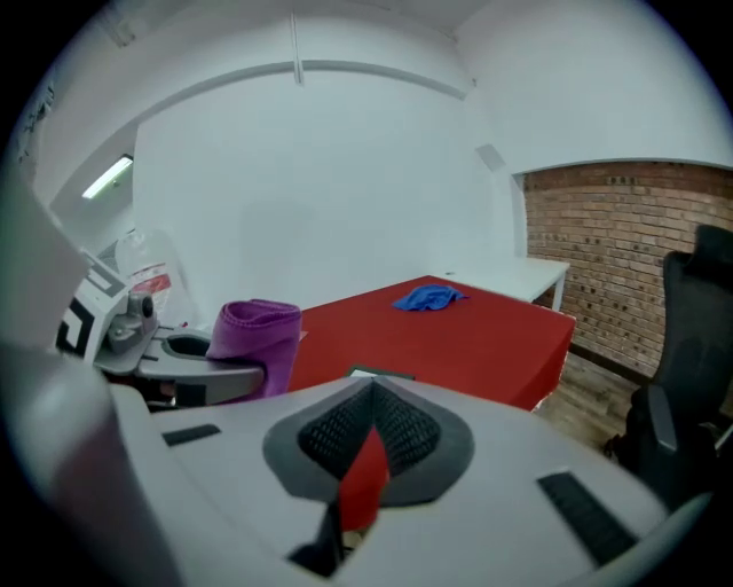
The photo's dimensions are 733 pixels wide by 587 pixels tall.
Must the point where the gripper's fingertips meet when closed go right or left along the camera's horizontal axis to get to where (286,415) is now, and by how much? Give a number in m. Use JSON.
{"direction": "left", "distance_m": 0.027}

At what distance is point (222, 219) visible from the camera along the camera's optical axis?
616 mm

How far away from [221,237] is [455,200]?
1.380m

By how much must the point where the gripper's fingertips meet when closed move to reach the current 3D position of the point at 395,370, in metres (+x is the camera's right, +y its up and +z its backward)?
(0.068, -0.133, -0.273)

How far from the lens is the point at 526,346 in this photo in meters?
0.339

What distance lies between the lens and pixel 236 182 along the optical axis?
601 millimetres

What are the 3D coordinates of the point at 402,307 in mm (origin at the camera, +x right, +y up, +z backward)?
(133, -67, -682)

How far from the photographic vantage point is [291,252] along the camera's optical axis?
2.512ft

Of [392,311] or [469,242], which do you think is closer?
[392,311]

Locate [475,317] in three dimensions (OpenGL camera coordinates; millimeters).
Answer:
(355, -87, -521)

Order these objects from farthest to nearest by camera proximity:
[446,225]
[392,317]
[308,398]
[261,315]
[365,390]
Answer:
[446,225] > [392,317] > [261,315] > [365,390] > [308,398]

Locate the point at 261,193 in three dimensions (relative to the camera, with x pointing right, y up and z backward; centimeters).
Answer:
(-49.5, 44.9, -65.7)

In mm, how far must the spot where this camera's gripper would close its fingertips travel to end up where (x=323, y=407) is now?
41

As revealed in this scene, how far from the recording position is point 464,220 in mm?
1094

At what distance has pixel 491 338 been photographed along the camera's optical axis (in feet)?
1.331

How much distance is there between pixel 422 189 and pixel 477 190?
55.5 centimetres

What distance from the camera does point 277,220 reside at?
2.337ft

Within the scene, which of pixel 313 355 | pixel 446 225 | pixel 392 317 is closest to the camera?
pixel 313 355

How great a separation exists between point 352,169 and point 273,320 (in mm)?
912

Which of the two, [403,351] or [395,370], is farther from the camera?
[403,351]

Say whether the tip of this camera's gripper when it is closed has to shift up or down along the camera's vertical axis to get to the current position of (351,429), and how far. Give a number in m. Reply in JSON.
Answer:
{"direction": "down", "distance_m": 0.023}

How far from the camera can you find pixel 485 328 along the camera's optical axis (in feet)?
1.494

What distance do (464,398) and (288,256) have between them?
0.844 metres

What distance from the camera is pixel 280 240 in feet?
2.413

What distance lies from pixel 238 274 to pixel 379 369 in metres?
0.756

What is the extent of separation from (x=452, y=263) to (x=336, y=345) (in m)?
0.984
